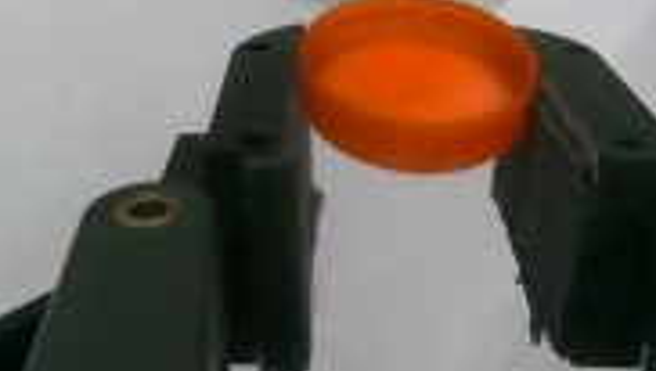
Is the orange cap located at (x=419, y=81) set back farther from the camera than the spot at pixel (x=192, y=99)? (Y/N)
N
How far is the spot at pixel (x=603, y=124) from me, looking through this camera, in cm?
8.7cm
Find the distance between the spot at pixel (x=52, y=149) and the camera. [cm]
21.7cm
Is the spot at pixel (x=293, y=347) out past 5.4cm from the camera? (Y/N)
Y
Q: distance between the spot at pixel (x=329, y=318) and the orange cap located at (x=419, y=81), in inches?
3.7in
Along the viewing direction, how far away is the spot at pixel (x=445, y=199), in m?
0.204m
